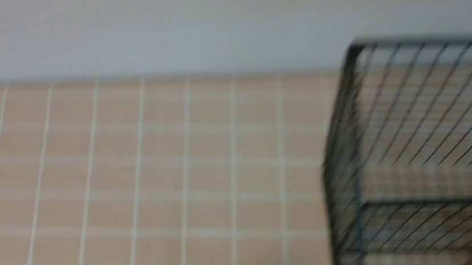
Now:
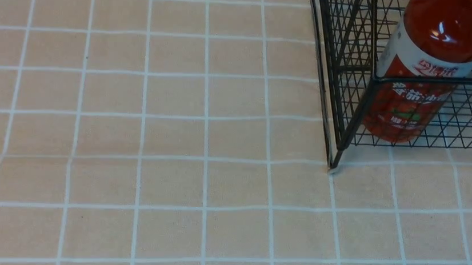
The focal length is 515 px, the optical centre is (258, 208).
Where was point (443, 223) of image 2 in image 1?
out of view
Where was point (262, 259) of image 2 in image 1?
out of view
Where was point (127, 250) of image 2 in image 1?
out of view
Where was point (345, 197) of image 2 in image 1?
out of view
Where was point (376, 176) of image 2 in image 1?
out of view
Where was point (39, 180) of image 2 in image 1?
out of view
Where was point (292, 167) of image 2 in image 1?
out of view
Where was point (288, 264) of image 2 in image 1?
out of view
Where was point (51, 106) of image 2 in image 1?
out of view
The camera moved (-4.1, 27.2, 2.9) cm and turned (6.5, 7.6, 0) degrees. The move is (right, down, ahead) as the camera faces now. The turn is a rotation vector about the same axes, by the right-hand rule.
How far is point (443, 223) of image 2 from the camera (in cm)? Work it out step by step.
Same point in image 1: out of view, so can't triangulate
Depth: about 38.6 cm
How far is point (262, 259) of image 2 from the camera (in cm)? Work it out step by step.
Same point in image 1: out of view, so can't triangulate
Depth: about 36.1 cm
